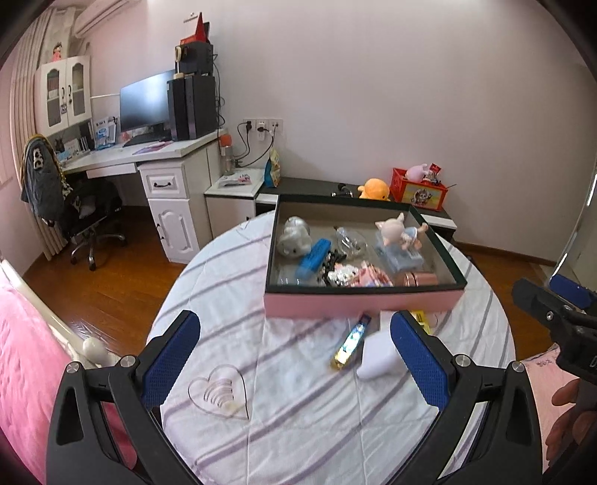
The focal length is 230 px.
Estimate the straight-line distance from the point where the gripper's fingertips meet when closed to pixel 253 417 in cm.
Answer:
14.6

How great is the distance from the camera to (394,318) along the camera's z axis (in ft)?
0.343

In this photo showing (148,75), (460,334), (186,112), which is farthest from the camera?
(148,75)

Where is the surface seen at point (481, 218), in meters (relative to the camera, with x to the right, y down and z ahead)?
(1.531, -0.221, 1.400)

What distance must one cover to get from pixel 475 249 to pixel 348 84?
5.517 ft

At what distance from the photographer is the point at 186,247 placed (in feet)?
4.146

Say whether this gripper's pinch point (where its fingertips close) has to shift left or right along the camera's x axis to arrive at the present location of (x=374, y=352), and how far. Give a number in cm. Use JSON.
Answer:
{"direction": "right", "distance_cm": 8.5}

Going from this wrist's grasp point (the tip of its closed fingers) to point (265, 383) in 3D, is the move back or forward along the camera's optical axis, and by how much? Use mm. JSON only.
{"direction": "forward", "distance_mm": 78}

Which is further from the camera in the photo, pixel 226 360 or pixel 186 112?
pixel 186 112

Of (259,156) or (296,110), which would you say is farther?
(259,156)

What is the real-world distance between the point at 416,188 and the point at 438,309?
44.00 inches

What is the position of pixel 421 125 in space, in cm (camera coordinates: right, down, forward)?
(80.4, -75.6, 113.3)

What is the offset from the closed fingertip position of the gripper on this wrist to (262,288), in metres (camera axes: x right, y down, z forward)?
(-0.043, 0.025, 0.186)

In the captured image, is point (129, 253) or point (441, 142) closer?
point (441, 142)

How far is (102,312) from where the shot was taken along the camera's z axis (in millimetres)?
972

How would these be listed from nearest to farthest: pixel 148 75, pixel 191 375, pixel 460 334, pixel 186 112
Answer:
1. pixel 191 375
2. pixel 460 334
3. pixel 186 112
4. pixel 148 75

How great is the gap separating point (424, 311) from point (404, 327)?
23.4 centimetres

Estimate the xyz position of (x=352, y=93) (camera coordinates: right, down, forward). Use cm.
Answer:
(34.4, -89.2, 110.3)

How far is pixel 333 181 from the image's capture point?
4.780 ft

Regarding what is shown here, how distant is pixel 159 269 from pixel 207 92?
3.685 ft

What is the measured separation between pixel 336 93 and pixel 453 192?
3.504 feet

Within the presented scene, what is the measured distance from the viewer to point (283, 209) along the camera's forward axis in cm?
44.4

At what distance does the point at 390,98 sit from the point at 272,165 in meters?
0.837

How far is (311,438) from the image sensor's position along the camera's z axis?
0.160 meters

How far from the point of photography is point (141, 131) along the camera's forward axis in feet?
4.223

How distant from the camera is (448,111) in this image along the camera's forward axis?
1029mm

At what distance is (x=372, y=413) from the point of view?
179 mm
